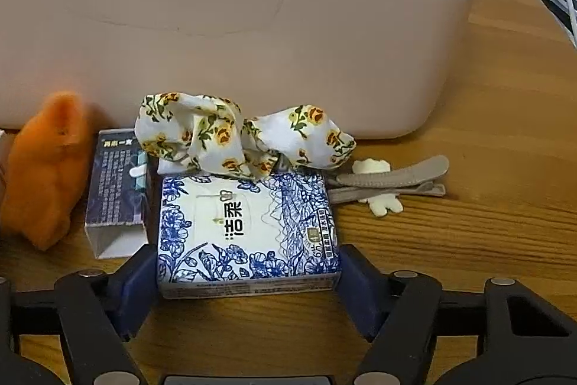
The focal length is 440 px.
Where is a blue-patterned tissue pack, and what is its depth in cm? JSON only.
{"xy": [227, 238], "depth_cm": 13.9}
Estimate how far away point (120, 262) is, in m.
0.169
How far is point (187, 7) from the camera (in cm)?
14.9
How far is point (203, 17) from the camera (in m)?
0.153
